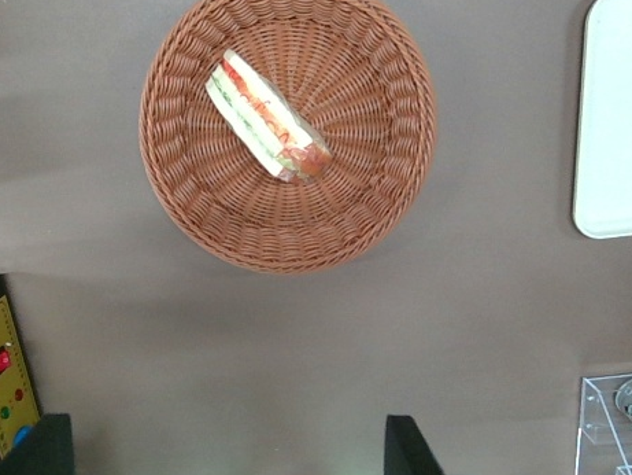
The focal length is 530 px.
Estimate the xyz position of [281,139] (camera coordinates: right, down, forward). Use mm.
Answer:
(-31, -85, 467)

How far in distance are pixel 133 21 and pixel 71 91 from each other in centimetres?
9.9

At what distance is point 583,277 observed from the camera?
661 millimetres

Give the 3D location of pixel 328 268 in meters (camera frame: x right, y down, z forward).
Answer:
(0.012, 0.033, 0.576)

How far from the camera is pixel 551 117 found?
0.603 meters

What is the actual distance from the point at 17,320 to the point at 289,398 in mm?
352

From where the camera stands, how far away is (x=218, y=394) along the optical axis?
2.188 feet

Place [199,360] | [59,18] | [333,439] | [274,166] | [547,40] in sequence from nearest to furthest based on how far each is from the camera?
1. [274,166]
2. [59,18]
3. [547,40]
4. [199,360]
5. [333,439]

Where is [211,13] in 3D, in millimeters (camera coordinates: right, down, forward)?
(-98, -210, 496)

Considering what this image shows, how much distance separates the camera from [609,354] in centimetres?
69.4

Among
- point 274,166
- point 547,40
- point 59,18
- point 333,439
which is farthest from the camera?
point 333,439

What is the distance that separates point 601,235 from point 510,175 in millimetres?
131

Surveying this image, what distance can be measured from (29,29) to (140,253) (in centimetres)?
26.2

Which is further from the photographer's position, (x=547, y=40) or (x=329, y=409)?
(x=329, y=409)

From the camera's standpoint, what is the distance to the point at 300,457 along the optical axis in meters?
0.704

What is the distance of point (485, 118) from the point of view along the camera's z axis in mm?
598

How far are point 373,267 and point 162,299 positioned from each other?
0.255m

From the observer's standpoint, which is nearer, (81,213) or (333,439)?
(81,213)

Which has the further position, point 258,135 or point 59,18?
point 59,18

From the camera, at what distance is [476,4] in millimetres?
564

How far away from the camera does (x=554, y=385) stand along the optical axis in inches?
27.59

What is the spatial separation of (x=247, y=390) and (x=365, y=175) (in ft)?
1.013

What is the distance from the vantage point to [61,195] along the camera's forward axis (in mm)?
580
